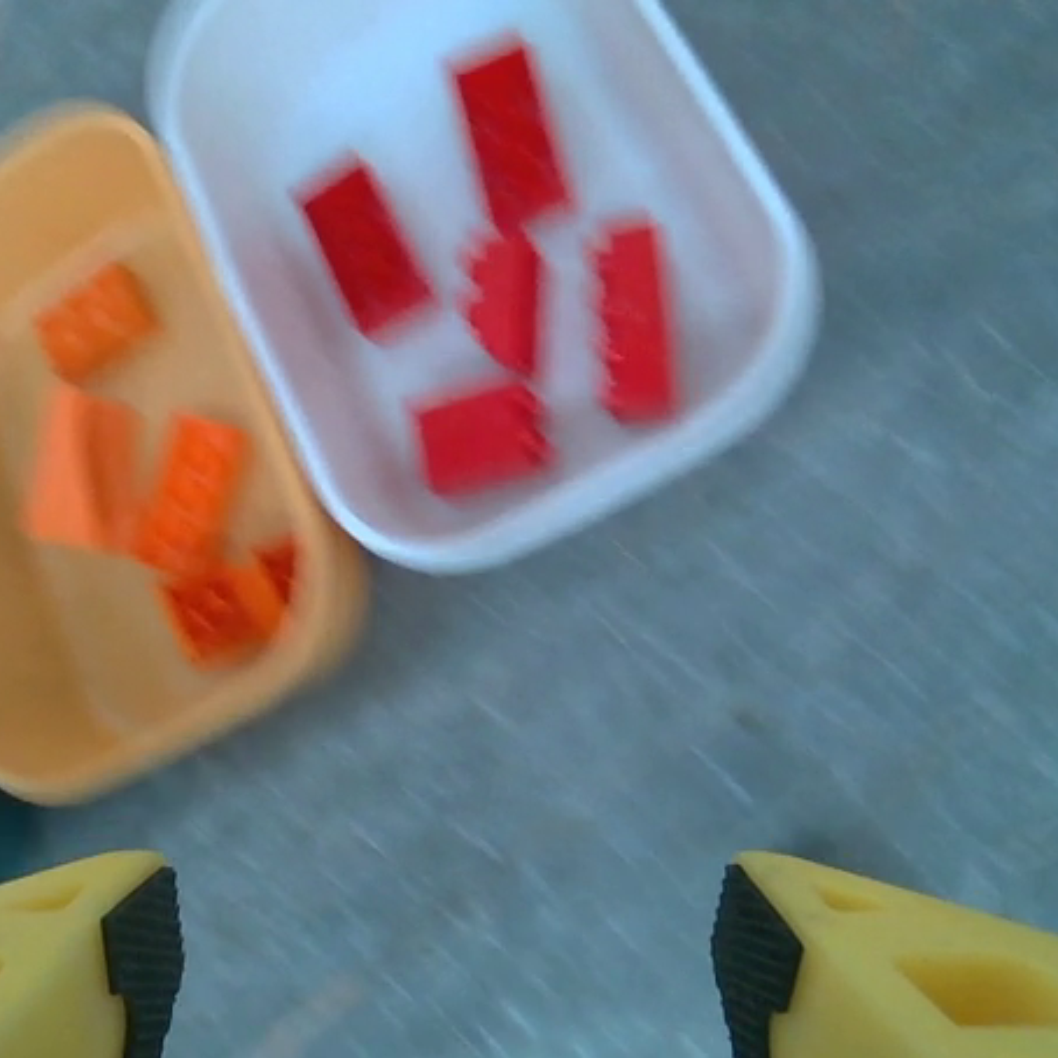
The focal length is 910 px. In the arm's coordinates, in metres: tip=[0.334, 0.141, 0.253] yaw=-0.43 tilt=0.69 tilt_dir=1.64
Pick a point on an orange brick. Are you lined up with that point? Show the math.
Orange brick: pixel (103, 315)
Going straight down, the gripper lands at: (696, 749)
Offset right in the picture ~ -0.234 m
Offset up in the picture ~ 0.177 m
Picture right, in the arm's axes = (cos(yaw), sin(yaw)) = (cos(-0.43), sin(-0.43)) = (0.909, -0.417)
Picture up, in the arm's axes = (-sin(yaw), cos(yaw)) = (0.417, 0.909)
Move = offset right * picture right + offset up * picture up = -0.234 * (0.909, -0.417) + 0.177 * (0.417, 0.909) = (-0.139, 0.258) m
New position = tip + move = (0.334, 0.141) + (-0.139, 0.258) = (0.195, 0.399) m
Length of the move = sqrt((-0.139)**2 + 0.258**2) = 0.293 m
Lined up (within 0.02 m)? 0.293 >= 0.02, so no
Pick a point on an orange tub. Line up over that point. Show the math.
Orange tub: pixel (64, 681)
Going straight down, the gripper lands at: (696, 749)
Offset right in the picture ~ -0.253 m
Offset up in the picture ~ 0.022 m
Picture right, in the arm's axes = (cos(yaw), sin(yaw)) = (cos(-0.43), sin(-0.43)) = (0.909, -0.417)
Picture up, in the arm's axes = (-sin(yaw), cos(yaw)) = (0.417, 0.909)
Move = offset right * picture right + offset up * picture up = -0.253 * (0.909, -0.417) + 0.022 * (0.417, 0.909) = (-0.221, 0.125) m
New position = tip + move = (0.334, 0.141) + (-0.221, 0.125) = (0.113, 0.266) m
Length of the move = sqrt((-0.221)**2 + 0.125**2) = 0.254 m
Lined up before the move (within 0.02 m)? 0.254 >= 0.02, so no
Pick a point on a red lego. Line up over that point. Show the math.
Red lego: pixel (378, 278)
Going straight down, the gripper lands at: (696, 749)
Offset right in the picture ~ -0.107 m
Offset up in the picture ~ 0.173 m
Picture right, in the arm's axes = (cos(yaw), sin(yaw)) = (cos(-0.43), sin(-0.43)) = (0.909, -0.417)
Picture up, in the arm's axes = (-sin(yaw), cos(yaw)) = (0.417, 0.909)
Move = offset right * picture right + offset up * picture up = -0.107 * (0.909, -0.417) + 0.173 * (0.417, 0.909) = (-0.025, 0.202) m
New position = tip + move = (0.334, 0.141) + (-0.025, 0.202) = (0.309, 0.343) m
Length of the move = sqrt((-0.025)**2 + 0.202**2) = 0.204 m
Lined up before the move (within 0.02 m)? 0.204 >= 0.02, so no
